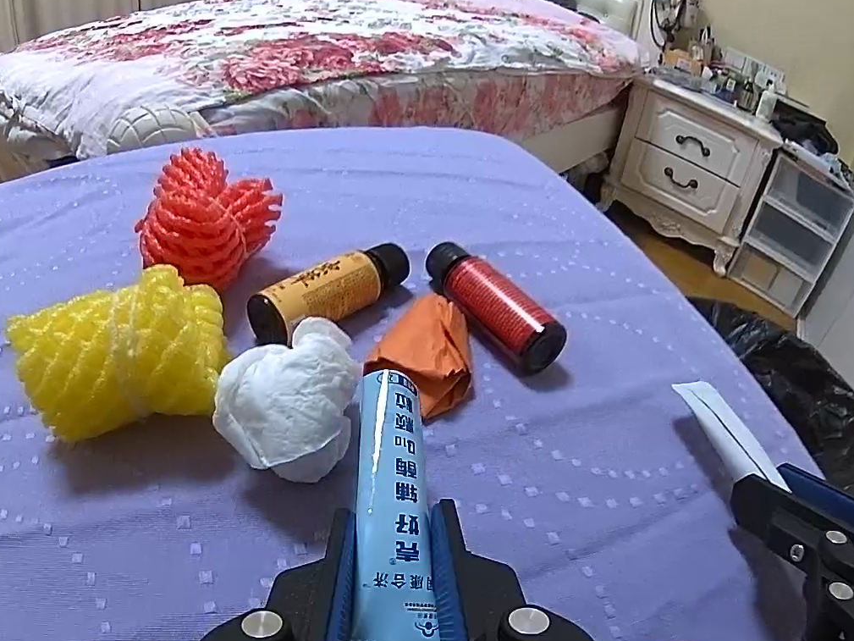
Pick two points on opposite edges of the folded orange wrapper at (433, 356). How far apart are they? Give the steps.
True span ≈ 3.8 cm
Edges: (393, 324), (473, 389)
Apparent span = √((473 − 393)² + (389 − 324)²) = 103 px
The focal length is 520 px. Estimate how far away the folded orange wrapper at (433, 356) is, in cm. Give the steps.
Depth = focal length × true span / apparent span = 520 × 3.8 / 103 = 19.2 cm
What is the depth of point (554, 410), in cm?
18.6
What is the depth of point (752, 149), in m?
1.230
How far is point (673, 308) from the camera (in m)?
0.239
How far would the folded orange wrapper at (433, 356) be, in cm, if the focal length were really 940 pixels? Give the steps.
Depth = focal length × true span / apparent span = 940 × 3.8 / 103 = 34.7 cm
